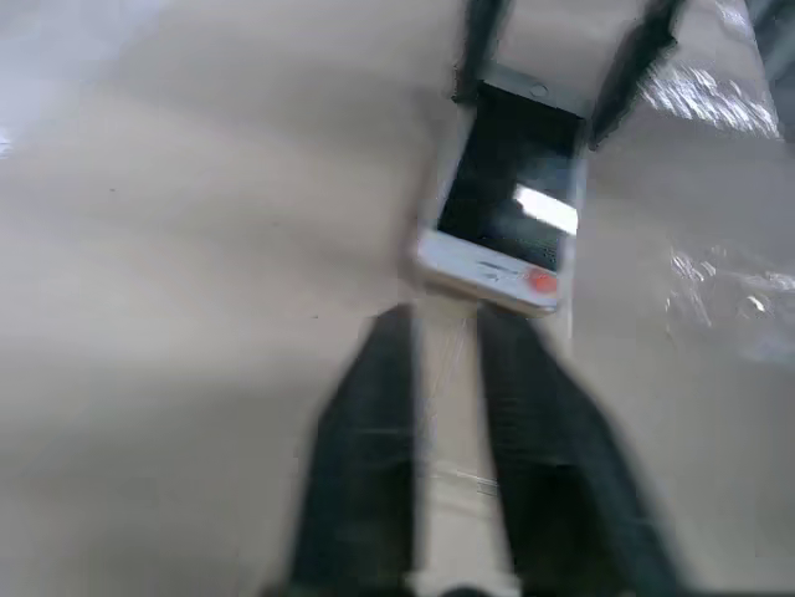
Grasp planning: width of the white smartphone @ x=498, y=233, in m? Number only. 0.057
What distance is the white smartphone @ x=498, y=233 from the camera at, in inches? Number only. 7.0
